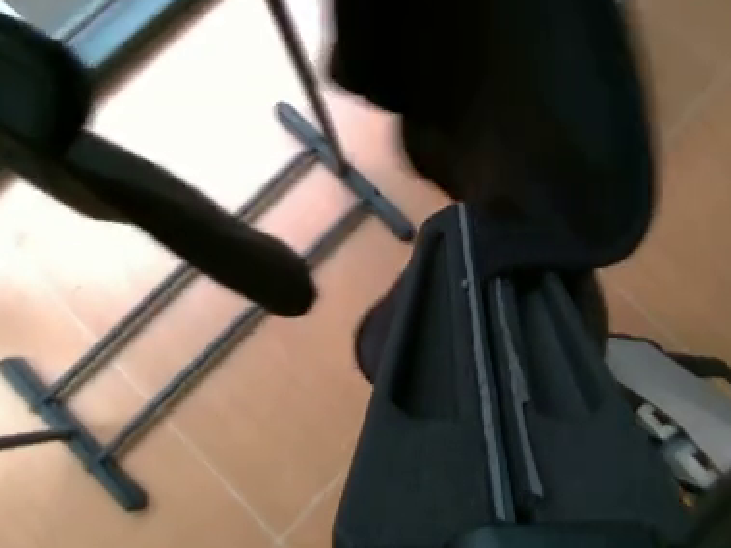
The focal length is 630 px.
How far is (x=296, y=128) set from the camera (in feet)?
4.38

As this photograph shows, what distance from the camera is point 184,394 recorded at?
4.246 ft

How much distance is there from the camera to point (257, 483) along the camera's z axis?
1245mm

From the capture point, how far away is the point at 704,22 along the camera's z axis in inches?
50.01

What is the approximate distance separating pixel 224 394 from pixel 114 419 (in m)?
0.23

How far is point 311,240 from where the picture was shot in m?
1.31

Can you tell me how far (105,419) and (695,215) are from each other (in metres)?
1.26

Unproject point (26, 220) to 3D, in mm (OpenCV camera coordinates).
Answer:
(-719, -115, 1403)

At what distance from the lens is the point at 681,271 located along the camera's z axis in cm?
120.0

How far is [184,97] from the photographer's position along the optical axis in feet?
4.60

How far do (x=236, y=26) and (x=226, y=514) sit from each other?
1.03m

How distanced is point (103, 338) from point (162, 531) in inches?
15.73

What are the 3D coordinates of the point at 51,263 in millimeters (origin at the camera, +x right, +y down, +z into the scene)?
(-655, -23, 1379)

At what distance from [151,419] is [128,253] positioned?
0.35 m

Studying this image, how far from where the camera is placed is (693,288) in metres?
1.19

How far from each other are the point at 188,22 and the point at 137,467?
37.85 inches

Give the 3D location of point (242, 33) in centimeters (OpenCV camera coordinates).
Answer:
(-27.1, -53.7, 140.9)

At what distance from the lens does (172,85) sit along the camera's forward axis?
141.1 centimetres
